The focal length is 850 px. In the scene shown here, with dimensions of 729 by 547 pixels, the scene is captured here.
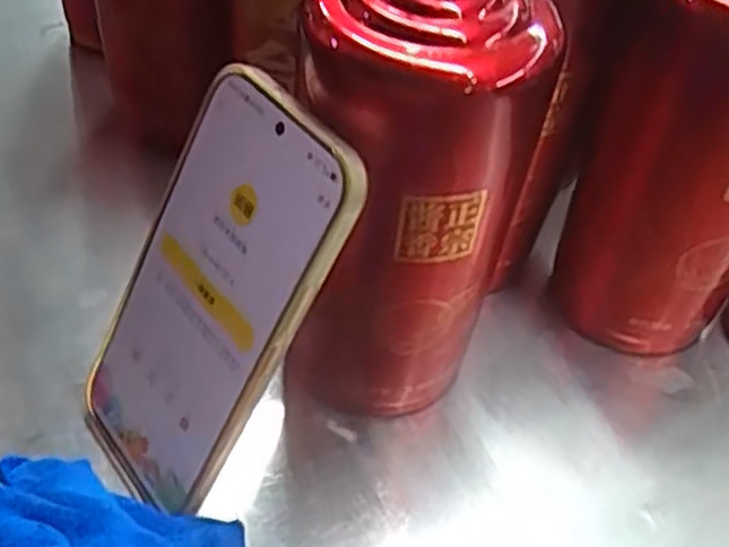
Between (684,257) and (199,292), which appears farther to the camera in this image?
(684,257)

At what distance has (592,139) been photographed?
1.178 ft

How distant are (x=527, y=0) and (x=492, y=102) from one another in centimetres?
3.8

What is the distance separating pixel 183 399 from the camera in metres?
0.306

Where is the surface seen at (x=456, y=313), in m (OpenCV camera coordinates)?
(0.034, 0.015, 0.318)

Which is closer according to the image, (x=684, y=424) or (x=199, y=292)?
(x=199, y=292)

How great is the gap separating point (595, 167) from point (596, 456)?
0.392 feet

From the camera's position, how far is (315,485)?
33.7 cm

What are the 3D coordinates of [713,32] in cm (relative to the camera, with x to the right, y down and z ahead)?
(12.4, -8.6, 31.0)

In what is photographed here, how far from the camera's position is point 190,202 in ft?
0.971

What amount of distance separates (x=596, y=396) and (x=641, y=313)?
0.041m

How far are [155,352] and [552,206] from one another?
19.4 cm

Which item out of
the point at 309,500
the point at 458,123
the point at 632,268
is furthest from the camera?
the point at 632,268

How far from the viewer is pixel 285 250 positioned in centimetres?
26.6

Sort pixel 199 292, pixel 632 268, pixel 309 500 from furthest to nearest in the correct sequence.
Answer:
pixel 632 268 > pixel 309 500 > pixel 199 292

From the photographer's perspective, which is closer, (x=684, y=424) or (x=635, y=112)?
(x=635, y=112)

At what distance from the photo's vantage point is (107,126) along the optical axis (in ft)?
1.615

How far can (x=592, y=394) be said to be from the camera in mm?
380

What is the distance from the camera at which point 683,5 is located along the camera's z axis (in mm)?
310

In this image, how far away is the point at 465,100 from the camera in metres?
0.251

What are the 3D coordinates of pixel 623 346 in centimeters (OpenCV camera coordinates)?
(11.9, 3.4, 39.9)

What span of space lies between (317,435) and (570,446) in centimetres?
10.5

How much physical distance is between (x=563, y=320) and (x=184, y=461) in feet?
0.643
